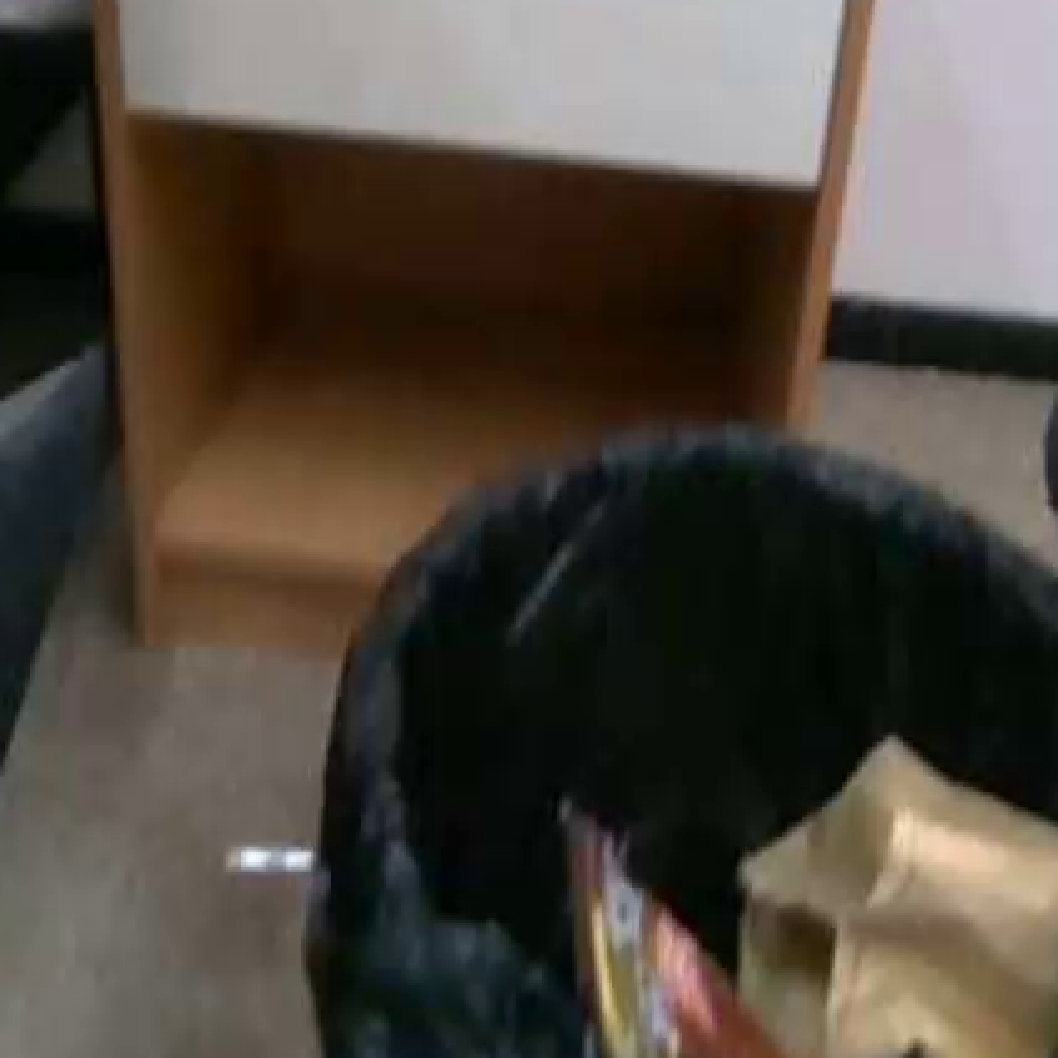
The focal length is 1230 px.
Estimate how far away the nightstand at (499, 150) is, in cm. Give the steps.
Physical size ≈ 39.3 cm
Edges: (104, 127), (848, 172)
Size in the image = √((848 − 104)² + (172 − 127)²) = 745 px
Depth = focal length × physical size / size in the image = 1230 × 39.3 / 745 = 64.9 cm
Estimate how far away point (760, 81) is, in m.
0.605
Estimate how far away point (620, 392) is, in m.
0.896
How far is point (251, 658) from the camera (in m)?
0.784
